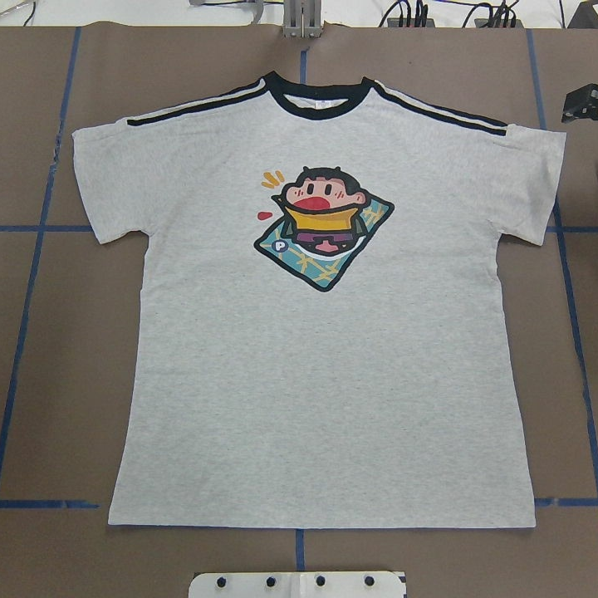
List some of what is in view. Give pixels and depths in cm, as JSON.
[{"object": "white mounting plate", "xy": [250, 584], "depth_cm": 70.8}]
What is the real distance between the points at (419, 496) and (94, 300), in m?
0.537
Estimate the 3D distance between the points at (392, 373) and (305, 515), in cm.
22.3
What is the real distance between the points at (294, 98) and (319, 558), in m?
0.712
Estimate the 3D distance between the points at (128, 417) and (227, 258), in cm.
26.5
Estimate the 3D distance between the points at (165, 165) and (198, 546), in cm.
57.2
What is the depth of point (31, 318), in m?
0.845
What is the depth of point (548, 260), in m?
0.888
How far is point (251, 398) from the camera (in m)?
0.803
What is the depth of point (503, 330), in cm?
83.5
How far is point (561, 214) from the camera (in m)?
0.914
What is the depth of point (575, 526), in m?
0.753
